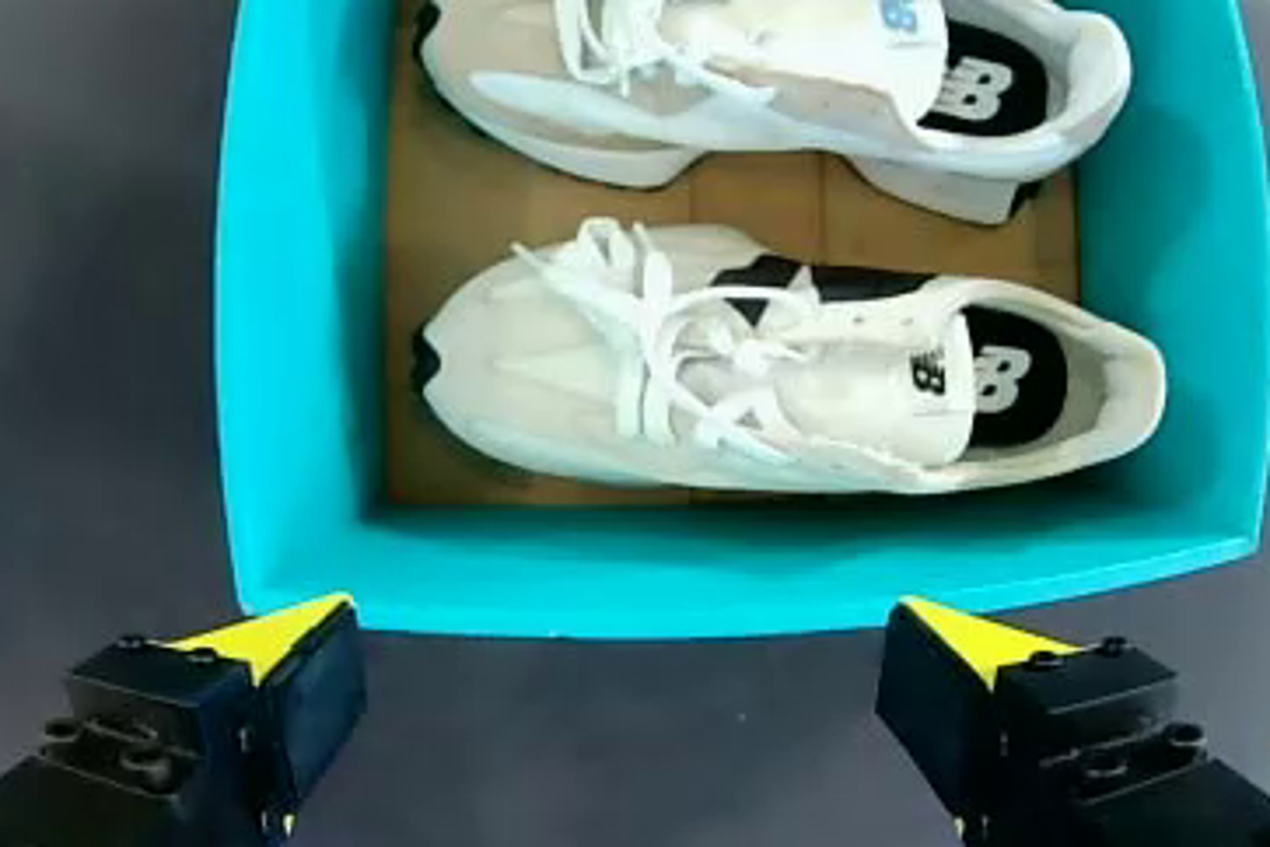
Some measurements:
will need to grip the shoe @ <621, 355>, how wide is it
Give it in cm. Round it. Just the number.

8

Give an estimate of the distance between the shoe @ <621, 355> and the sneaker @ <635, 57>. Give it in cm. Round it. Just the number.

10

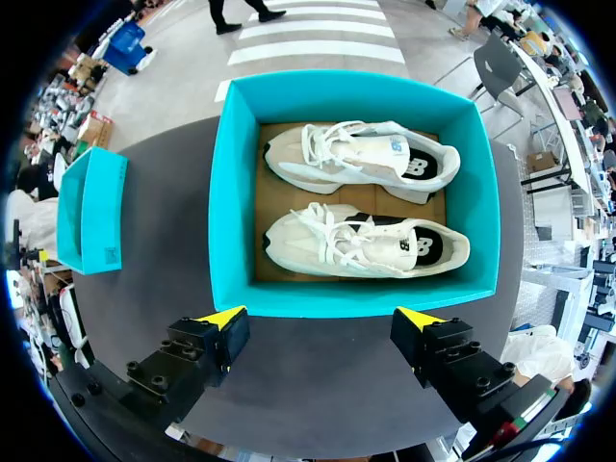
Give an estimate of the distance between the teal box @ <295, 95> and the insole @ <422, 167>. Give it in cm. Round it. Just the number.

23

